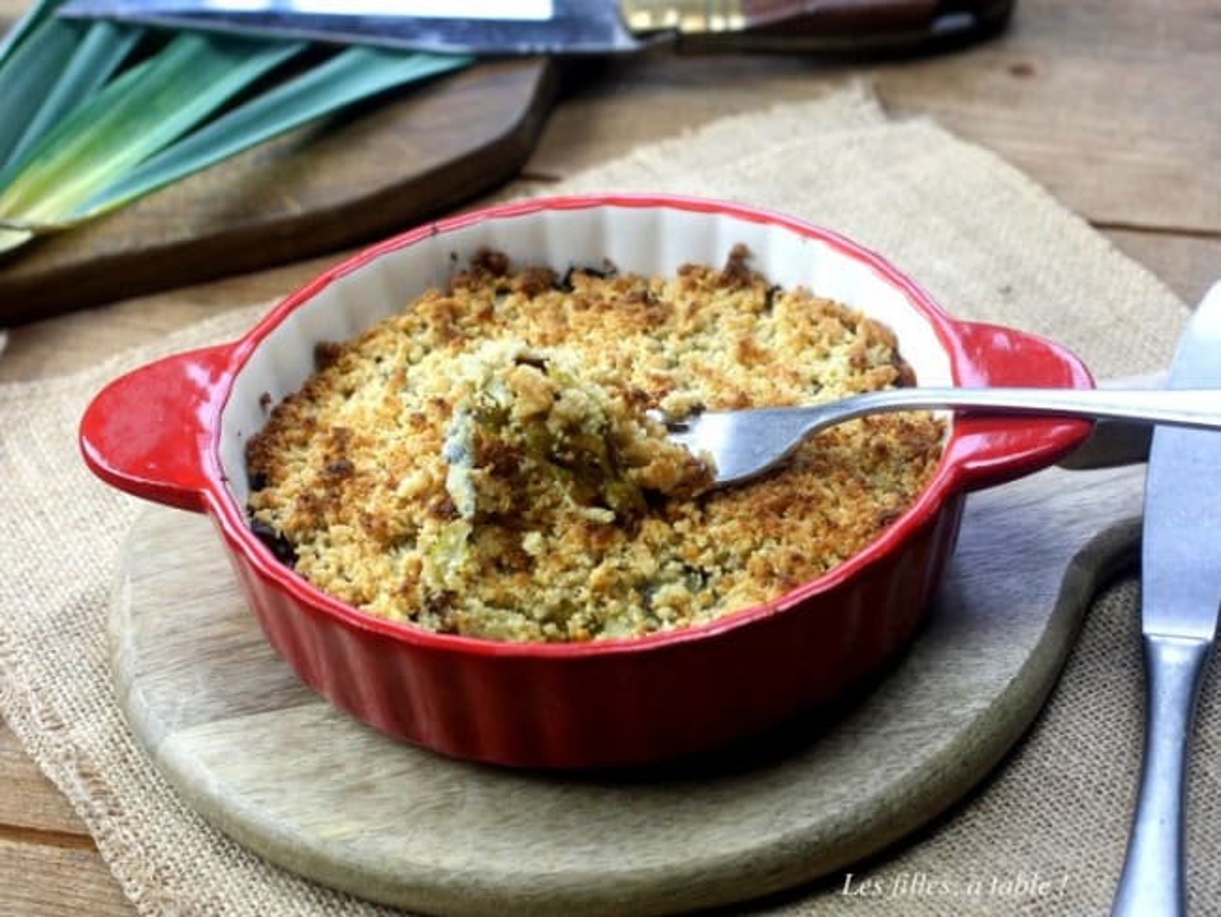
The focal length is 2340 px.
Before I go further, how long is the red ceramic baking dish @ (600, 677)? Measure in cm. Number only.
21.5
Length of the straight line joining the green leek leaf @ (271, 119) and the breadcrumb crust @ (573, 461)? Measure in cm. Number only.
25.0
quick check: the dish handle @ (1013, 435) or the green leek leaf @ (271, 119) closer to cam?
dish handle
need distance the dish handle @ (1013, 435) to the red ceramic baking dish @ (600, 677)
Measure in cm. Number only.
11.0
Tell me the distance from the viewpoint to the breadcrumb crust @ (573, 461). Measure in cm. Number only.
52.2
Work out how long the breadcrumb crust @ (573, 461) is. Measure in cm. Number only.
15.7
